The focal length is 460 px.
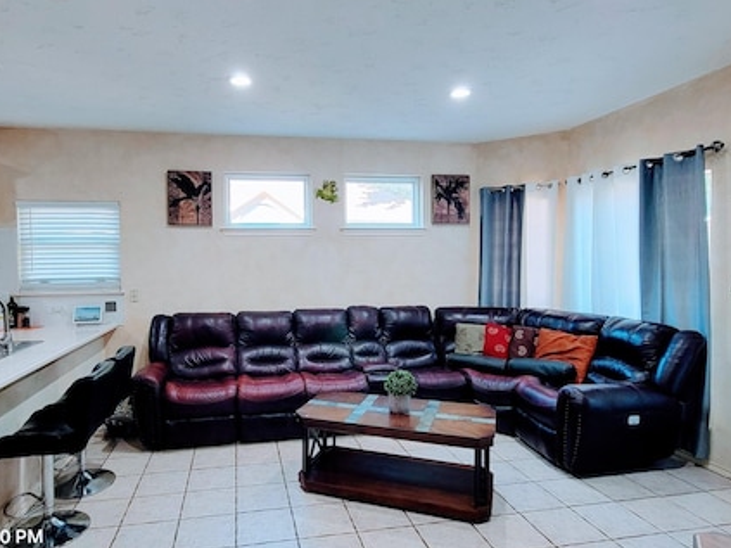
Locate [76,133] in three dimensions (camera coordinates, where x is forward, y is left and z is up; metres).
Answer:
(4.04, 2.74, 1.33)

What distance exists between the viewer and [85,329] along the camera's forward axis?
3.77 m

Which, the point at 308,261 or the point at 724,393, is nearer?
the point at 724,393

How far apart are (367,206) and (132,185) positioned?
2395mm

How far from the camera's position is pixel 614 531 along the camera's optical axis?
2655 mm

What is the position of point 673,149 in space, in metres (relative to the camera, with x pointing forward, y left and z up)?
(3.68, -2.30, 0.95)

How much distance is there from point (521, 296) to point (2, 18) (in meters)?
4.72

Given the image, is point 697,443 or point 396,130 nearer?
point 697,443

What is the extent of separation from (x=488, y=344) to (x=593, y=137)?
2.16m

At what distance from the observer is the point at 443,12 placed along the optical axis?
7.71 ft

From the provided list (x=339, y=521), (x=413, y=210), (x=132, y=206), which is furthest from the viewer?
(x=413, y=210)

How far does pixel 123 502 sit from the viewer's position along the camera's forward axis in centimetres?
271

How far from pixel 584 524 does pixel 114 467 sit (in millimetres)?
3072

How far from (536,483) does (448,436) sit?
3.13 ft

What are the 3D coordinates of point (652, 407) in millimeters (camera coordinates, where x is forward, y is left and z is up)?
(3314, -1921, -900)

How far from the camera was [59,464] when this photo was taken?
3.14 metres

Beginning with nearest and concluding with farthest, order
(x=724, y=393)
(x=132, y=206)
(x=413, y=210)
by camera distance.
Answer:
(x=724, y=393) < (x=132, y=206) < (x=413, y=210)

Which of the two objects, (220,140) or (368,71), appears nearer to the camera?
(368,71)

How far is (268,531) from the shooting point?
2.48 metres

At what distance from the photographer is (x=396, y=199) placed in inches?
199

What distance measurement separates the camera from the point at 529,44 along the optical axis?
109 inches

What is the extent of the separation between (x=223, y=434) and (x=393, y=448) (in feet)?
4.47

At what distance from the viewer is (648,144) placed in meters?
3.87
